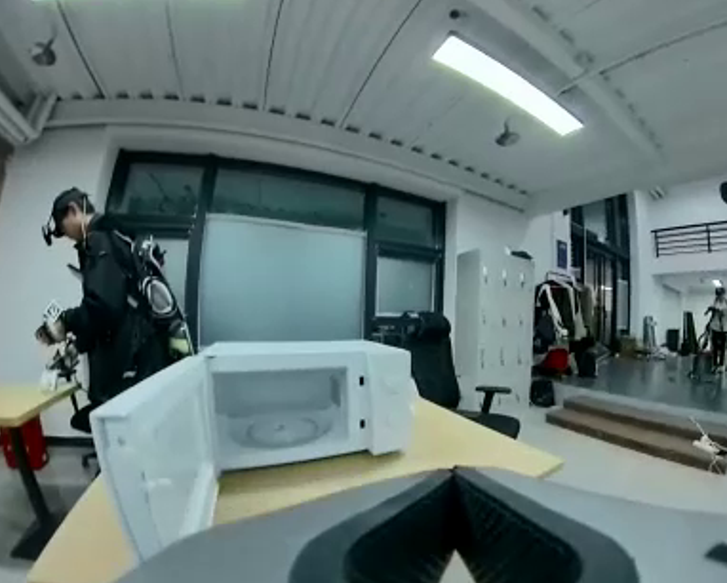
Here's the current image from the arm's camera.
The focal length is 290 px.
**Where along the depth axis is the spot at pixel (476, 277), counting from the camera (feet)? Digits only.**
10.1

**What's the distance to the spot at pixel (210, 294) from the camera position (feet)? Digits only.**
9.3

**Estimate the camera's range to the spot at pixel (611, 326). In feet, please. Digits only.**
11.5

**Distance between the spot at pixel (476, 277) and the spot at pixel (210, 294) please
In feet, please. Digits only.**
9.1

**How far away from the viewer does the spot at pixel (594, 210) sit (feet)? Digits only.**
12.6

